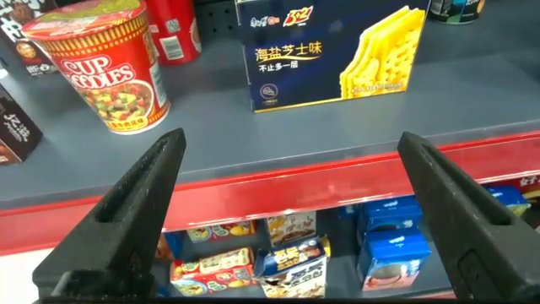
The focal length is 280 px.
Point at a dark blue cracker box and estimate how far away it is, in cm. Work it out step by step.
Pixel: (332, 55)
Edges: (243, 56), (415, 56)
Span in pixels = 415 − 243 = 172 px
Physical span ≈ 16.6 cm
Distance = focal length × physical span ÷ span in pixels = 280 × 16.6 ÷ 172 = 27.0 cm
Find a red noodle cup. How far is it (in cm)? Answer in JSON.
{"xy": [106, 68], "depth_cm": 22.4}
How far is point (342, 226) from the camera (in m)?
0.649
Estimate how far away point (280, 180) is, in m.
0.231
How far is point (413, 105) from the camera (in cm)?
27.4
